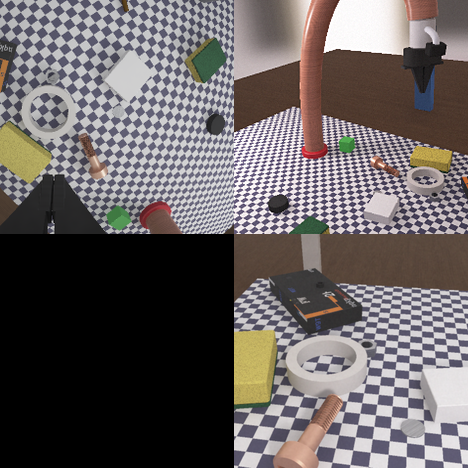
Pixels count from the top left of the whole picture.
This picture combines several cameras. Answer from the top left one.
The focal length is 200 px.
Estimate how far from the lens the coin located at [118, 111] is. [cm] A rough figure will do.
roughly 41 centimeters
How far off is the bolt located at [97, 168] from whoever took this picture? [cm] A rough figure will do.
roughly 40 centimeters
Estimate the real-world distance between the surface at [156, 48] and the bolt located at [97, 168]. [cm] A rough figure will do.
roughly 28 centimeters
